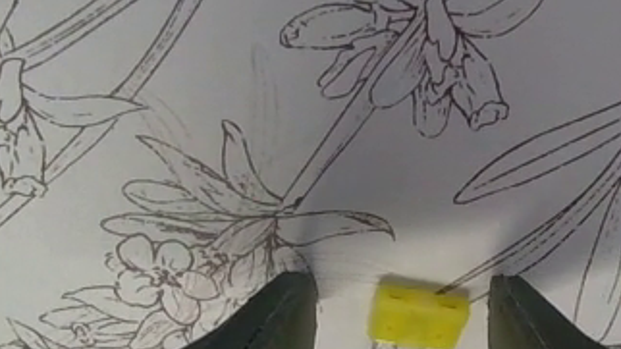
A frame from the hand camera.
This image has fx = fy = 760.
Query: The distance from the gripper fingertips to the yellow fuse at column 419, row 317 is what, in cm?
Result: 1.0 centimeters
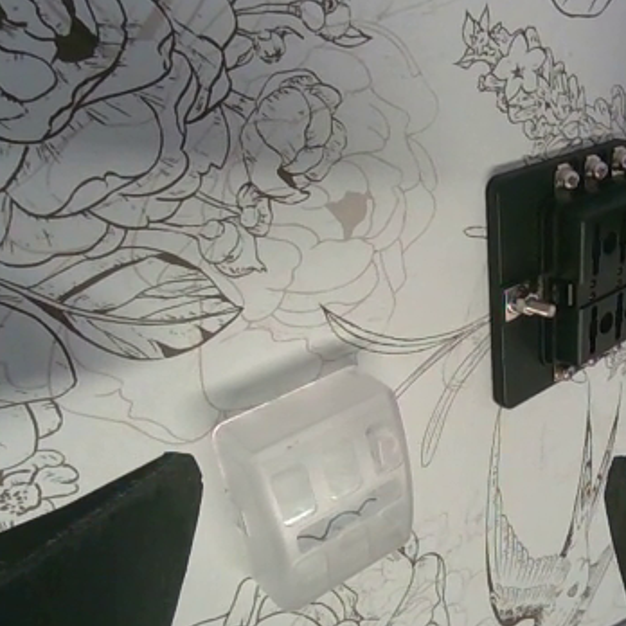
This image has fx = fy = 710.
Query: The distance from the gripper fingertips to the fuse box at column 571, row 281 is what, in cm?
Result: 11.9 centimeters
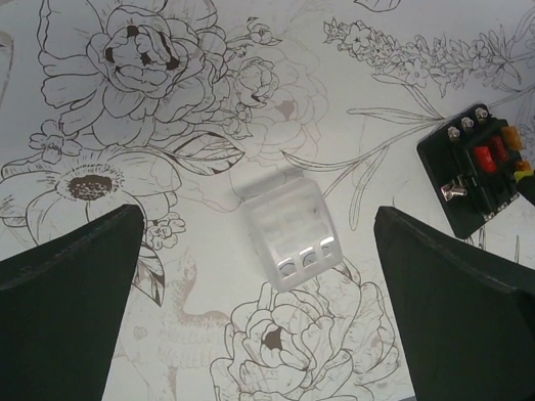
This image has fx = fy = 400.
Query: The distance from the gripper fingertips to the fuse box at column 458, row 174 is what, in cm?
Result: 21.3 centimeters
